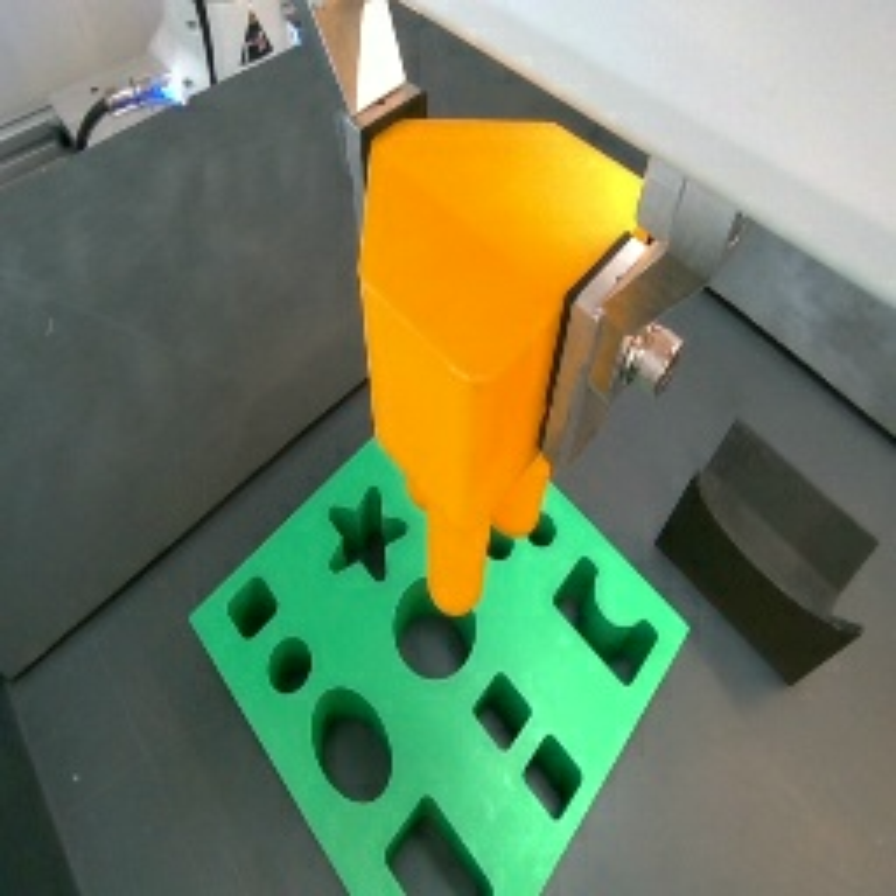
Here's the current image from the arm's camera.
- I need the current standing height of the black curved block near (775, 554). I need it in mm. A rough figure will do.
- approximately 64 mm
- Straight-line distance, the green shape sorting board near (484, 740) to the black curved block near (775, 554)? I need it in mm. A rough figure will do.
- approximately 275 mm
